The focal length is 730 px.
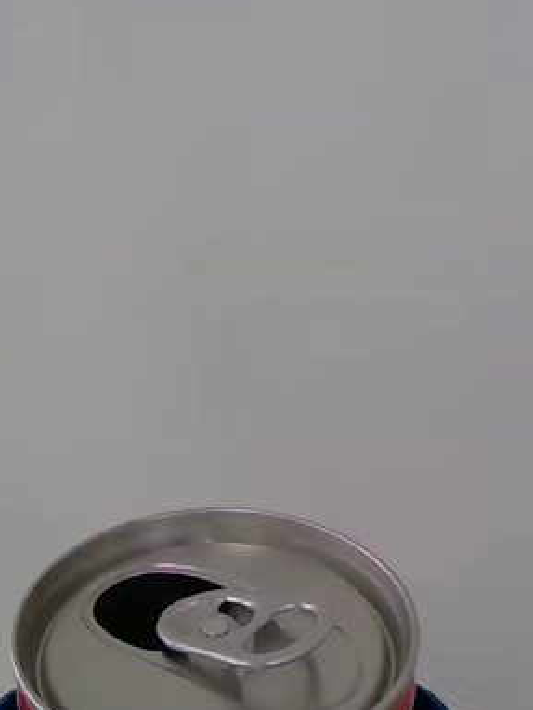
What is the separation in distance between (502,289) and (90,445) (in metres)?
0.18

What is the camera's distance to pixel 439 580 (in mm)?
255

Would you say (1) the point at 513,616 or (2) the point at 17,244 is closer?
(1) the point at 513,616

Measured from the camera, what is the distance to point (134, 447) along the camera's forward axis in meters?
0.30

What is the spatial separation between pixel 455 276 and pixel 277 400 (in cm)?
7.5

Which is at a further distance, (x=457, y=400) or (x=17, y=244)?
(x=17, y=244)

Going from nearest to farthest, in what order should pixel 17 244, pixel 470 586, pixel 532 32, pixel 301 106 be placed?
pixel 532 32
pixel 301 106
pixel 470 586
pixel 17 244

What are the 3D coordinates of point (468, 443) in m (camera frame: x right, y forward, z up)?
(0.064, 0.234, -0.028)

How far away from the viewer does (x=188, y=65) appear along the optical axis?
23.8 centimetres

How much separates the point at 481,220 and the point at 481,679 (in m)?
0.16

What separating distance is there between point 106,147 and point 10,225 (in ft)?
0.19

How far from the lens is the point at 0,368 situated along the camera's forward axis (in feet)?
1.05

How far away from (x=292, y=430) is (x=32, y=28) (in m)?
0.17

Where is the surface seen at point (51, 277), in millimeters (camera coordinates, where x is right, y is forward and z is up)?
(-86, 291, 30)

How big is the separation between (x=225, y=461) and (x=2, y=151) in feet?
0.48

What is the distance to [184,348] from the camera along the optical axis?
0.896 feet

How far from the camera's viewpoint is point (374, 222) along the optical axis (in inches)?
8.98

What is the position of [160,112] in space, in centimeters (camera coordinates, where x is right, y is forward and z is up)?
(-3.5, 24.7, 7.9)

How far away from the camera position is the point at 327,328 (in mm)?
245

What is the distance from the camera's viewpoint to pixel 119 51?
0.810ft

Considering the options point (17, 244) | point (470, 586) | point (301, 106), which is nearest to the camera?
point (301, 106)

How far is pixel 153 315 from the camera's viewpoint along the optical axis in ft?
0.90
